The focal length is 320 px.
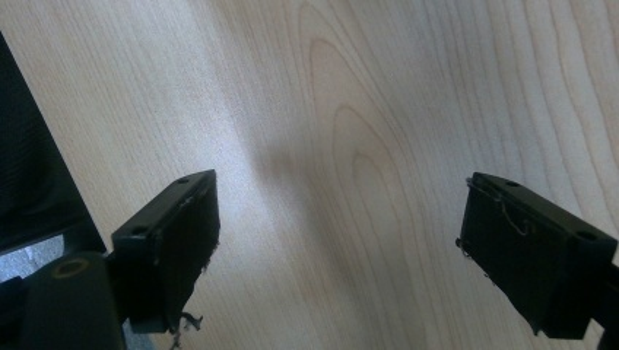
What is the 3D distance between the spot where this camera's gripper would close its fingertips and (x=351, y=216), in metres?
0.035

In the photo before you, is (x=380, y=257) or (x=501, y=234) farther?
(x=380, y=257)

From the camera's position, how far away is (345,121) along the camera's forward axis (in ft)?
0.449

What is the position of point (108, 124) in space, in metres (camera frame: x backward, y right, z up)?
(-0.140, -0.089, 0.022)

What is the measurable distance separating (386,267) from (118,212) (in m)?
0.126

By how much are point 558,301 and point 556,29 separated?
11.7 centimetres

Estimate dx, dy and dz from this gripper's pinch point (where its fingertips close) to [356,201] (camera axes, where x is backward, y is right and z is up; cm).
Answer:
(-3.0, 1.3, -0.6)

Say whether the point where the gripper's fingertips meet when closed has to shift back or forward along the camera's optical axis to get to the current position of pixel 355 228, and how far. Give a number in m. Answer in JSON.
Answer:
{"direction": "forward", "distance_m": 0.032}

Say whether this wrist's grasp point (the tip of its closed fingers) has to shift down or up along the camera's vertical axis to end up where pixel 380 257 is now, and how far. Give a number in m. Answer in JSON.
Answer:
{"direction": "down", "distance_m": 0.032}

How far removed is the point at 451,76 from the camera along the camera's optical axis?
0.133m

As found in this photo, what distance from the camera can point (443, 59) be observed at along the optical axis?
132 mm

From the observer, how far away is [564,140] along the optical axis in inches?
5.34

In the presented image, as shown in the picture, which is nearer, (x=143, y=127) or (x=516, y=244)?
(x=516, y=244)

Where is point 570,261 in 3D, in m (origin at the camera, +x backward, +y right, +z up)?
(-0.062, 0.052, -0.017)

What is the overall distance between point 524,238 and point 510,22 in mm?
100

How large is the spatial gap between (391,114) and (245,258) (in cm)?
9.3

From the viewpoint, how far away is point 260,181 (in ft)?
0.466

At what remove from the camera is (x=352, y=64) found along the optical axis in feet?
0.436

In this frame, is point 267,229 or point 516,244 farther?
point 267,229

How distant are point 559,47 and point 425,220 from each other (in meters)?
0.090

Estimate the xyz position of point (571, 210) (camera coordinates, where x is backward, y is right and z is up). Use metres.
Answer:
(-0.140, 0.117, -0.016)

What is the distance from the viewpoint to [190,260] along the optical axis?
0.080 meters

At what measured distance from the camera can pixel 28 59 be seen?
0.136 m

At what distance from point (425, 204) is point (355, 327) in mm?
68

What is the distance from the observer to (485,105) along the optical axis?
0.134m
